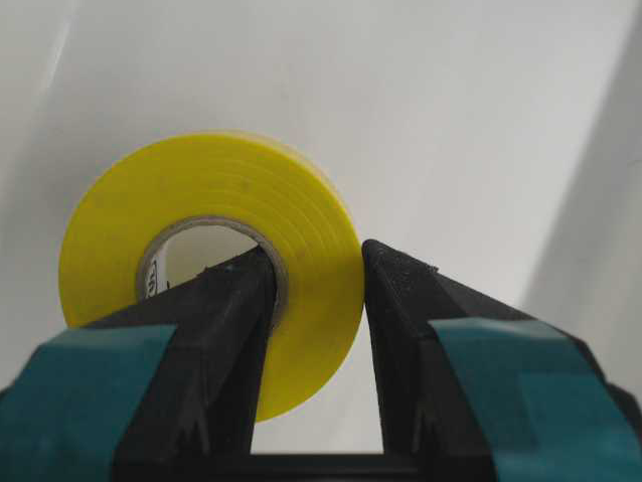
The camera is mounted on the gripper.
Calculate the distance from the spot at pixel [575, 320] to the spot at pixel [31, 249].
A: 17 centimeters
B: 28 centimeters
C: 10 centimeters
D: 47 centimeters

A

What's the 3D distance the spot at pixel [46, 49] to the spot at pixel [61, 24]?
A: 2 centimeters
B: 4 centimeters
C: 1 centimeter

C

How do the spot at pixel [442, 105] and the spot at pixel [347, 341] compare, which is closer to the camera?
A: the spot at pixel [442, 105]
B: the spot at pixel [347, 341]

B

